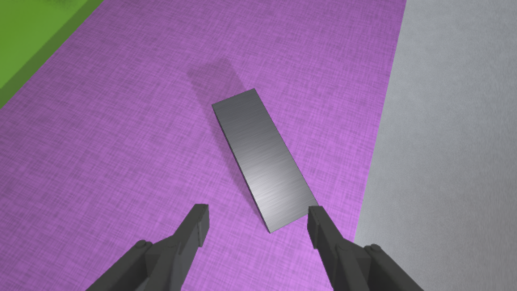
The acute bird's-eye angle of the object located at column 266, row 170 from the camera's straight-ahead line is 29 degrees.
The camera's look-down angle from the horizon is 70 degrees.
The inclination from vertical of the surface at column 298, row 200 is 90 degrees.
